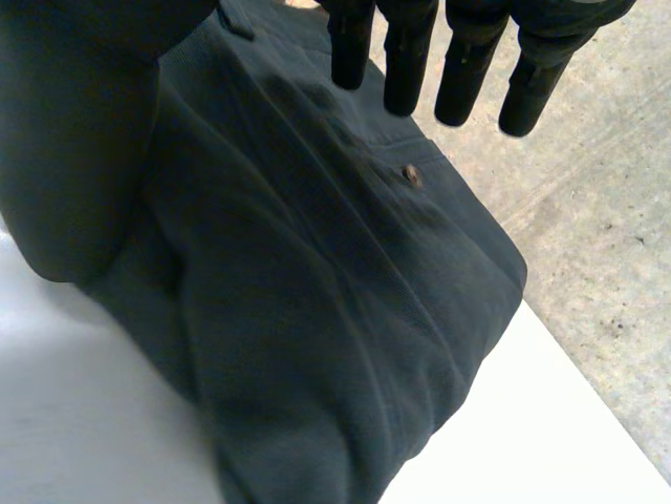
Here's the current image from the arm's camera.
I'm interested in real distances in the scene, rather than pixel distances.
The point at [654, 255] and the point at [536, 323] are 173mm apart.
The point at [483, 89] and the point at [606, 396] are 509mm apart.
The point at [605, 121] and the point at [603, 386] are 371mm apart.
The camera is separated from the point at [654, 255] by 532mm.
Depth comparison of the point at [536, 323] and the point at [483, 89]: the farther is the point at [483, 89].
